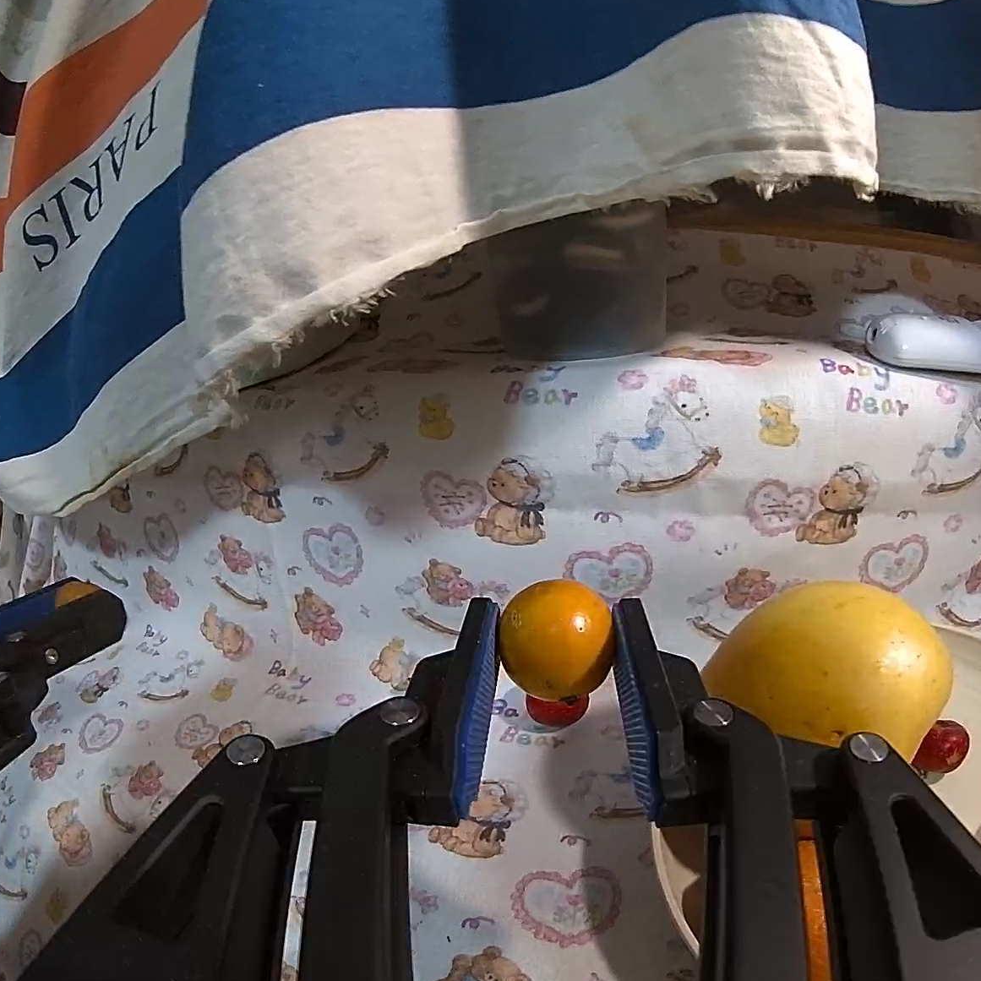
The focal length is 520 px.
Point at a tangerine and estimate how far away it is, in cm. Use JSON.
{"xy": [557, 646], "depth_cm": 10.7}
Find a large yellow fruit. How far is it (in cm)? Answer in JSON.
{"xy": [830, 662], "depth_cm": 11.6}
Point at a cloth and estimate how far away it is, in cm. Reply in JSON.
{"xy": [285, 566], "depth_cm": 24.3}
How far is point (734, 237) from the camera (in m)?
0.278
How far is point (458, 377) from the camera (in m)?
0.207
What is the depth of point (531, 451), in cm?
19.8
